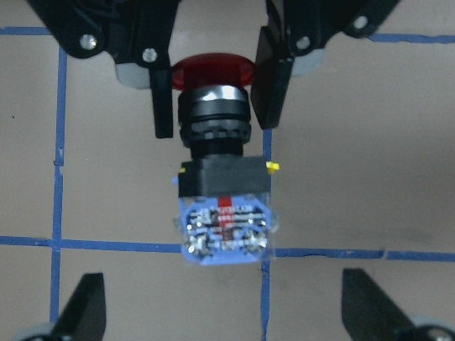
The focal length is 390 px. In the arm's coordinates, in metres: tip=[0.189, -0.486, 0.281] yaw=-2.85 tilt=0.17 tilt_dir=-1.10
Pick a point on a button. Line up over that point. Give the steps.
Button: pixel (222, 170)
Where the gripper would land: (212, 208)
Error right in the picture ≈ 0.001 m
Error up in the picture ≈ 0.047 m
Picture right, in the arm's axes = (cos(yaw), sin(yaw)) = (cos(-2.85), sin(-2.85)) = (-0.958, -0.287)
Picture up, in the arm's axes = (-sin(yaw), cos(yaw)) = (0.287, -0.958)
Move = error right * picture right + error up * picture up = 0.001 * (-0.958, -0.287) + 0.047 * (0.287, -0.958) = (0.013, -0.045) m
Target = tip + move = (0.189, -0.486) + (0.013, -0.045) = (0.202, -0.531) m
Distance to move = sqrt(0.013^2 + (-0.045)^2) = 0.047 m
Lined up to begin with (within 0.02 m)? 0.047 >= 0.02, so no
